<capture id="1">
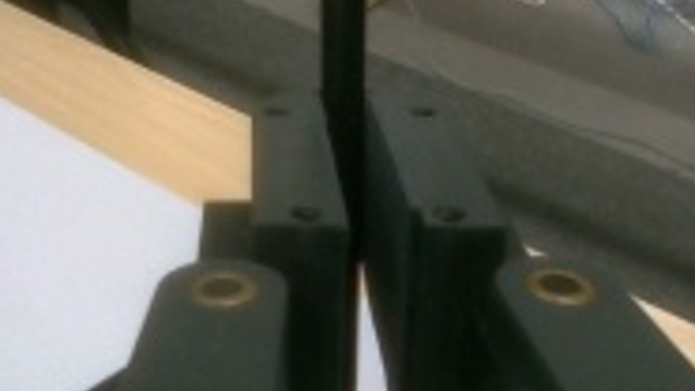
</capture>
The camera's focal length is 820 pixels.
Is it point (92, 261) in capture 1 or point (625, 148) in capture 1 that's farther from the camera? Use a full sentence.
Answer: Between point (92, 261) in capture 1 and point (625, 148) in capture 1, the one lying at greater depth is point (625, 148) in capture 1.
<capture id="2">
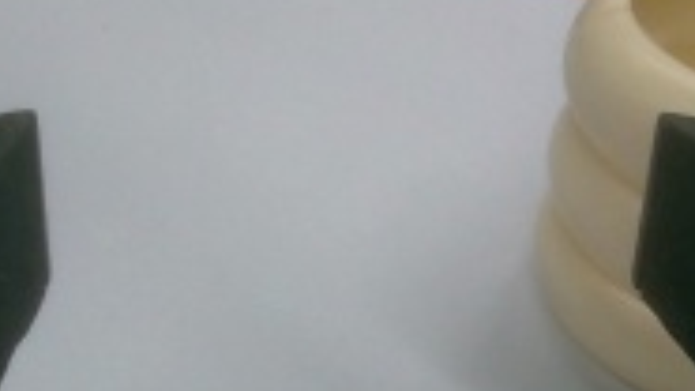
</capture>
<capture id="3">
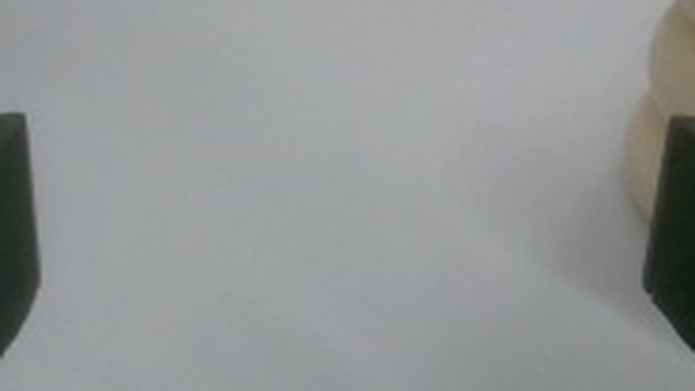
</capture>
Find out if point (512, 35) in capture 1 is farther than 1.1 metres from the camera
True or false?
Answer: True.
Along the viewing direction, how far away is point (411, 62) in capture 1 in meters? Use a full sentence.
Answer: The depth of point (411, 62) in capture 1 is 1.91 metres.
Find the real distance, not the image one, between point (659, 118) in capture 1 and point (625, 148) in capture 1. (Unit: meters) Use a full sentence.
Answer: The segment joining point (659, 118) in capture 1 and point (625, 148) in capture 1 has a length of 0.15 metres.
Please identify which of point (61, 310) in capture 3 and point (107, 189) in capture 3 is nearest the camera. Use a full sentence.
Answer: Between point (61, 310) in capture 3 and point (107, 189) in capture 3, the one closer to the camera is point (61, 310) in capture 3.
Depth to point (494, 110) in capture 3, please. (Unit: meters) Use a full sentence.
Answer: As far as I can tell, point (494, 110) in capture 3 is 0.31 metres from the camera.
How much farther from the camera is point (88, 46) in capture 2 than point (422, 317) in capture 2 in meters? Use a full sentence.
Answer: Behind point (422, 317) in capture 2, at a greater camera distance, sits point (88, 46) in capture 2, by 0.11 metres.
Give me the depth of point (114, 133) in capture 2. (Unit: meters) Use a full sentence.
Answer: Point (114, 133) in capture 2 appears at a camera distance of 0.33 metres.
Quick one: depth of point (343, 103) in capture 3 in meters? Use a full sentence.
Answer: The depth of point (343, 103) in capture 3 is 0.31 metres.
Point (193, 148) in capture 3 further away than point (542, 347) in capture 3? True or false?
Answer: True.
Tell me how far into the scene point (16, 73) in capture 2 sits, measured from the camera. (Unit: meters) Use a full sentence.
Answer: Seen from the camera, point (16, 73) in capture 2 lies at a depth of 0.37 metres.
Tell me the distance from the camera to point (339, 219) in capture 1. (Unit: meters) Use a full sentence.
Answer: From where the picture was taken, point (339, 219) in capture 1 is about 0.08 metres away.
